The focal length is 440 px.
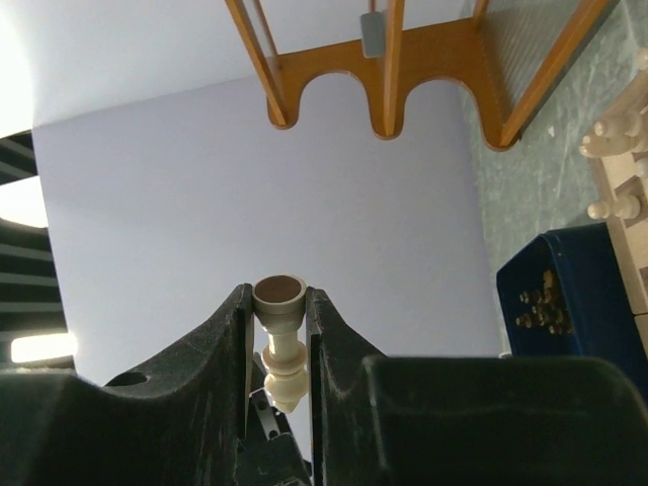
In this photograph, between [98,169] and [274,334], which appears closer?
[274,334]

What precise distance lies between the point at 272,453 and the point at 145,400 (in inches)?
9.62

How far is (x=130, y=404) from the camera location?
0.044 m

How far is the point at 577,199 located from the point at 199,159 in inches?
26.31

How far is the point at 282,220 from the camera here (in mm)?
844

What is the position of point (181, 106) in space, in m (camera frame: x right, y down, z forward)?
(-0.290, -0.277, 0.876)

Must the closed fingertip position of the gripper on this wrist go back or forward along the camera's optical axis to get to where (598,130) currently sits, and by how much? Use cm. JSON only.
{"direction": "forward", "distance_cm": 10.9}

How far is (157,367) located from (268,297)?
0.067 m

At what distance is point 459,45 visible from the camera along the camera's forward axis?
0.584m

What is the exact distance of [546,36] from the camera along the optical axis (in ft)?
1.408

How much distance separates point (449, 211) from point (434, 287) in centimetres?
14.0

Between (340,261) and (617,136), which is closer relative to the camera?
(617,136)

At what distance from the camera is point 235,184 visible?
33.74 inches

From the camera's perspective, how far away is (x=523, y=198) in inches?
22.62

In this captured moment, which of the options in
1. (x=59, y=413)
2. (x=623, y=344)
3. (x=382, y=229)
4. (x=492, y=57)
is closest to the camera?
(x=59, y=413)

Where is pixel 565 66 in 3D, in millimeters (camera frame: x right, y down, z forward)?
(223, -164, 415)

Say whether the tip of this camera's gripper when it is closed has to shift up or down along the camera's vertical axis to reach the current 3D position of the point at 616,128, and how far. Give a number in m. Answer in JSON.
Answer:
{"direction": "up", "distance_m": 0.083}

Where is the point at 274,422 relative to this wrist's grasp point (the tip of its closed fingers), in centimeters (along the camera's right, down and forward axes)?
(-1.8, 9.6, 13.0)

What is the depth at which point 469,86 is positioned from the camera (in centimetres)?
57.0

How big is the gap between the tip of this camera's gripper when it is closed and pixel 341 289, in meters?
0.681

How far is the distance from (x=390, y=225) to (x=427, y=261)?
0.311ft

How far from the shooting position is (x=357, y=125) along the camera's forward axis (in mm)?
839

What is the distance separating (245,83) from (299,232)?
1.044ft

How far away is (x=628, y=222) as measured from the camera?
31.6 centimetres

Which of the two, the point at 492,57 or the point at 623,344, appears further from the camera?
the point at 492,57

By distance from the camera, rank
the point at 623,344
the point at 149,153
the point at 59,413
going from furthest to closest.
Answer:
the point at 149,153
the point at 623,344
the point at 59,413

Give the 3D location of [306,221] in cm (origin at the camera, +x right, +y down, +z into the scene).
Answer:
(-3.5, -4.2, 83.9)
